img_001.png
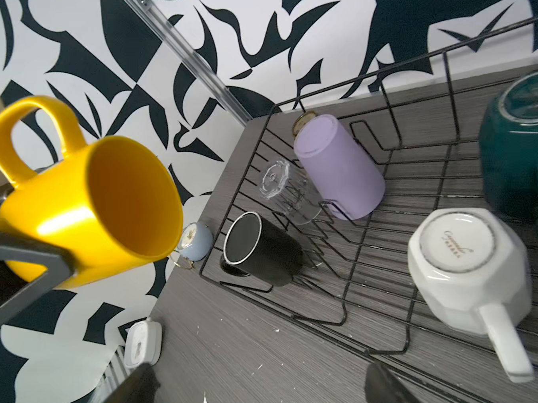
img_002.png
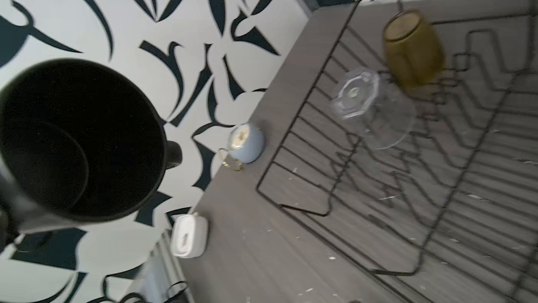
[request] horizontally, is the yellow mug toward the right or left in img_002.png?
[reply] right
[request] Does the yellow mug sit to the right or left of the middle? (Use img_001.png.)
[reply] left
